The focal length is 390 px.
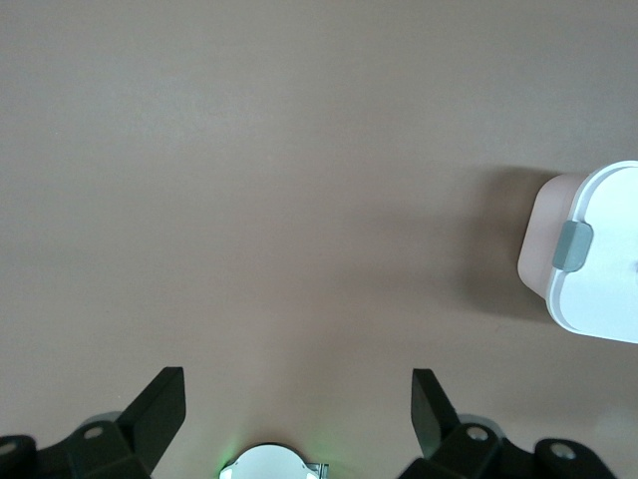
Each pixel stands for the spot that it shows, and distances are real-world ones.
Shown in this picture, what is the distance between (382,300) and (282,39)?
1.455 feet

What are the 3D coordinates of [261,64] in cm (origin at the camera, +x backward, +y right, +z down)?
(-57.8, -9.1, -27.0)

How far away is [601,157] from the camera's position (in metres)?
0.625

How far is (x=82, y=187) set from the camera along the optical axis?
1.994ft

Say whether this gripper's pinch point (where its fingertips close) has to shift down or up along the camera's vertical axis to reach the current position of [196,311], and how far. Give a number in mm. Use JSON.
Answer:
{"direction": "down", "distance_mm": 54}

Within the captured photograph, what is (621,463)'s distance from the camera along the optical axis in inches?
29.58

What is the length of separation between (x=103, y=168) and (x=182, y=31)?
0.793 feet

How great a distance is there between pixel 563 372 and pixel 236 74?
0.768 meters

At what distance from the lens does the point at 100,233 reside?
62.4 centimetres

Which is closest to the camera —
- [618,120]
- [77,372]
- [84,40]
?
[84,40]

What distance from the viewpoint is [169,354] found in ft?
2.211

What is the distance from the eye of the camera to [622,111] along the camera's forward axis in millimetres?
611

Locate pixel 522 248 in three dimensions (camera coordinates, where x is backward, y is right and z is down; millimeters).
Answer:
(-636, 332, 9)

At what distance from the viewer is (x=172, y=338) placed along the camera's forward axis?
0.667 metres

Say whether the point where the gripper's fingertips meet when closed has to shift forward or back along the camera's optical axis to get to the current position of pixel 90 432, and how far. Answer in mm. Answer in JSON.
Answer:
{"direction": "back", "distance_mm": 60}

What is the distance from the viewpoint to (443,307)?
67.2 cm

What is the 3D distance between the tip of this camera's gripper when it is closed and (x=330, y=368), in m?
0.550

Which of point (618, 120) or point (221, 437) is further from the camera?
point (221, 437)

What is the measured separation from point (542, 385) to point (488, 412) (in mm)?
111

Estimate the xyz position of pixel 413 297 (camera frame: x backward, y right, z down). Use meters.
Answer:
(-0.666, 0.157, 0.093)

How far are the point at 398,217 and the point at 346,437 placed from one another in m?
0.423

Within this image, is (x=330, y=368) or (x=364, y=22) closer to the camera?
(x=364, y=22)

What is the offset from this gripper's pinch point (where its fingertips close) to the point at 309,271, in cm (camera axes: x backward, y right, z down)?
(-48.6, -1.1, -1.5)

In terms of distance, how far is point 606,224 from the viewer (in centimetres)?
49.5

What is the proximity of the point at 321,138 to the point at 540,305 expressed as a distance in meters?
0.479

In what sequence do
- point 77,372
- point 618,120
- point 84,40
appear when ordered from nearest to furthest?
point 84,40 → point 618,120 → point 77,372

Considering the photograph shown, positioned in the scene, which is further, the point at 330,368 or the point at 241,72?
the point at 330,368
